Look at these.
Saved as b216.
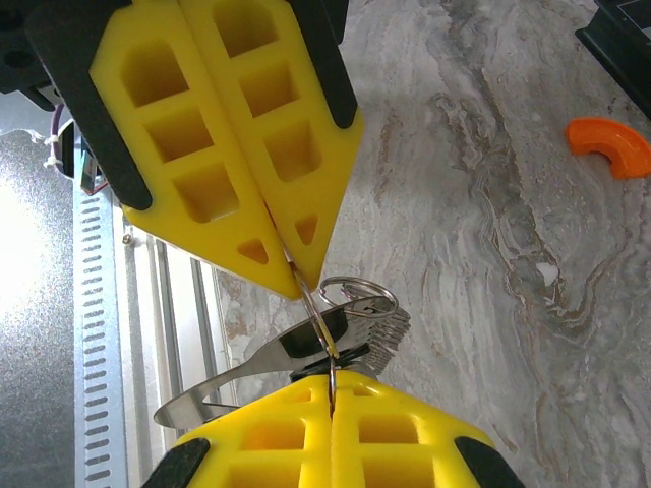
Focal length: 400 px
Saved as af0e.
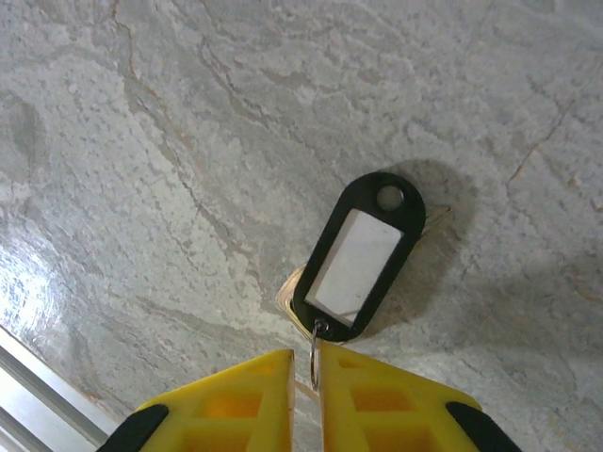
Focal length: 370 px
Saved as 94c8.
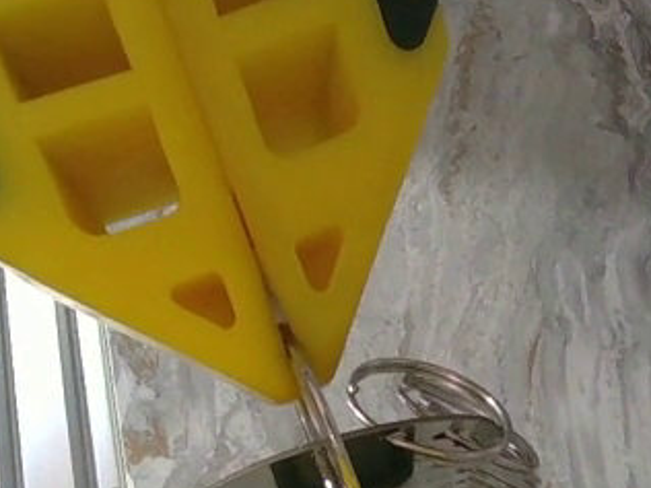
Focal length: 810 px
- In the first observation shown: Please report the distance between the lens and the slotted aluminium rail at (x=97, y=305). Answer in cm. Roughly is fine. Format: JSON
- {"estimate_cm": 36}
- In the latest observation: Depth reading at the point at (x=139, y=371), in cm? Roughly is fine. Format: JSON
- {"estimate_cm": 35}
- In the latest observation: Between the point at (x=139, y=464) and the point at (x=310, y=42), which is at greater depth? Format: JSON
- {"estimate": "point at (x=139, y=464)"}
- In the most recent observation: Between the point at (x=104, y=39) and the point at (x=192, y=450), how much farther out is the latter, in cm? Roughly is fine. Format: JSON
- {"estimate_cm": 26}
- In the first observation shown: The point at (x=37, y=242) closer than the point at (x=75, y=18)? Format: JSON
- {"estimate": false}
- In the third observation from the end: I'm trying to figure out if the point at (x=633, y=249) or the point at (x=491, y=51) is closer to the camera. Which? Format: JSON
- {"estimate": "point at (x=633, y=249)"}
